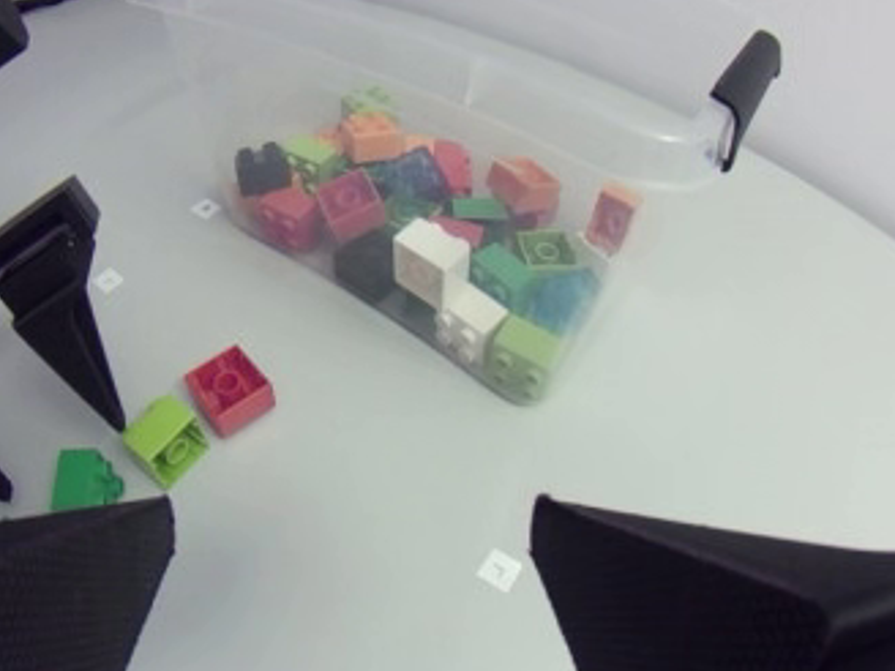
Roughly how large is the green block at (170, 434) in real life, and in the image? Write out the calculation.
Real size: about 3.3 cm
Edges: (140, 465), (192, 412)
Size in pixels = sqrt((192 - 140)^2 + (465 - 412)^2) = 74 px
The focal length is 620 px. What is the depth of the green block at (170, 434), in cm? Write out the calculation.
Depth = focal length * real size / size in pixels = 620 * 3.3 / 74 = 27.6 cm
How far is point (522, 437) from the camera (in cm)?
29.6
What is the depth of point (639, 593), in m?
0.070
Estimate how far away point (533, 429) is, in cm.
29.8
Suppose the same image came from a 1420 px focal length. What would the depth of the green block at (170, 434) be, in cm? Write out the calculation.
Depth = focal length * real size / size in pixels = 1420 * 3.3 / 74 = 63.3 cm
